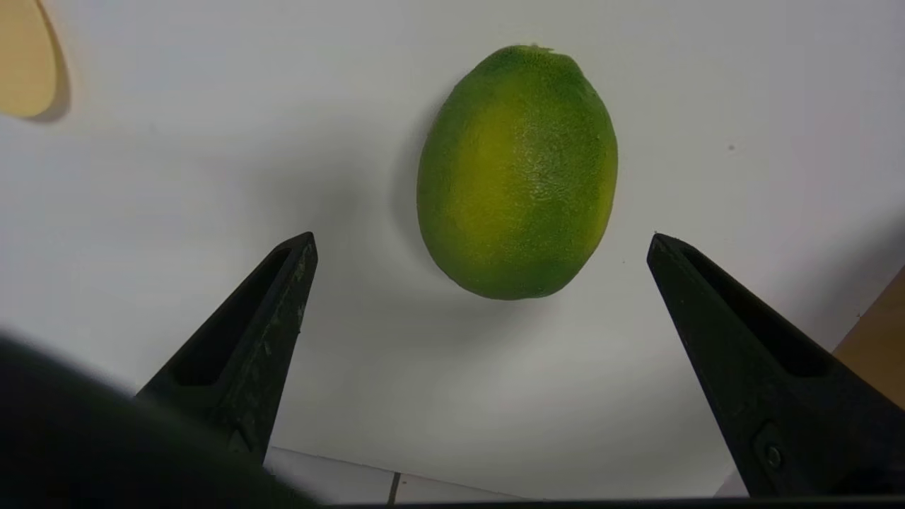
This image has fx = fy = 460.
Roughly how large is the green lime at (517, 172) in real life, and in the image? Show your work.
Actual size ≈ 8.1 cm
Edges: (495, 299), (540, 46)
Size in the image = sqrt((540 - 495)^2 + (299 - 46)^2) = 257 px
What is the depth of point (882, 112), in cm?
15.8
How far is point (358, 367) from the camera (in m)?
0.27
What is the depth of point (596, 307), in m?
0.22
